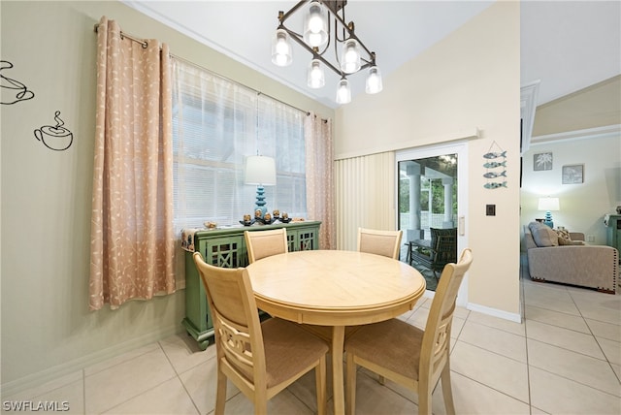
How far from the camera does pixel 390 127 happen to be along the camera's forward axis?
3086 millimetres

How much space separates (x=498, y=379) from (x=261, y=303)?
1692 millimetres

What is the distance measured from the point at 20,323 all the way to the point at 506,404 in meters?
3.01

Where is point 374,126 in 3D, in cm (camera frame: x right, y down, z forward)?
(94, -119, 326)

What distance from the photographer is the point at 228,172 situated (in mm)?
2359

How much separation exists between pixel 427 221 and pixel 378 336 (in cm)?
217

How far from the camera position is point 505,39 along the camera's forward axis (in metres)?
2.23

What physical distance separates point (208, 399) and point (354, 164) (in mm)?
3092

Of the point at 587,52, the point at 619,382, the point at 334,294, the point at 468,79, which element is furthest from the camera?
the point at 587,52

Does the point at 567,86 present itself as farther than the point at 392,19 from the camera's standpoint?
Yes

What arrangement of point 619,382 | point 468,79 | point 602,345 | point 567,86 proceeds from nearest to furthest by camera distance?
1. point 619,382
2. point 602,345
3. point 468,79
4. point 567,86

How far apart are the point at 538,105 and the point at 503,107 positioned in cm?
391

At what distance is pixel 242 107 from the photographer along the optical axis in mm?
2465

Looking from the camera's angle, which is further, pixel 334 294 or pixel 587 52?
pixel 587 52

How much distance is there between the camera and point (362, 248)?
87.9 inches

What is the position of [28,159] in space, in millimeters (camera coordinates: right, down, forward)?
(-1809, -308, 1419)

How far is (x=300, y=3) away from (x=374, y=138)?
2.27 m

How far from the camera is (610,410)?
1239mm

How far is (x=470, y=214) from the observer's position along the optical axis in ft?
8.20

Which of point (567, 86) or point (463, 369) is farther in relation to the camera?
point (567, 86)

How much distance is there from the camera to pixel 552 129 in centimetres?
477

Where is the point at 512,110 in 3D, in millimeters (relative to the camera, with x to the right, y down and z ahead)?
(2004, -966, 2189)

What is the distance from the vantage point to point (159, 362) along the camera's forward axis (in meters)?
1.67
